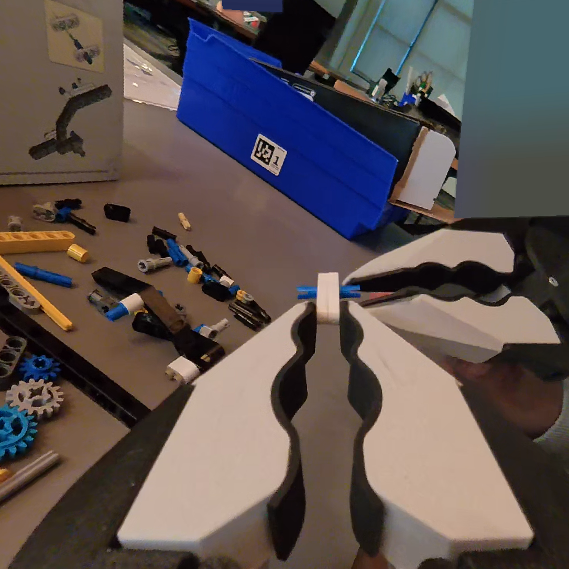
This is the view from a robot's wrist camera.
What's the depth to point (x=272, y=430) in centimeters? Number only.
8.1

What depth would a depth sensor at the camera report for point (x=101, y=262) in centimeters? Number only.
26.1

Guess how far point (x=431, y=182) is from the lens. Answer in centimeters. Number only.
50.2

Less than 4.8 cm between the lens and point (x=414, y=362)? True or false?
False.

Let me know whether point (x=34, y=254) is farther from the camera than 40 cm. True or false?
False.

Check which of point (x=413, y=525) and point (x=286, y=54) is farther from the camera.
point (x=286, y=54)

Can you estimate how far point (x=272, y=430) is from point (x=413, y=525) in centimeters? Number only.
3.2

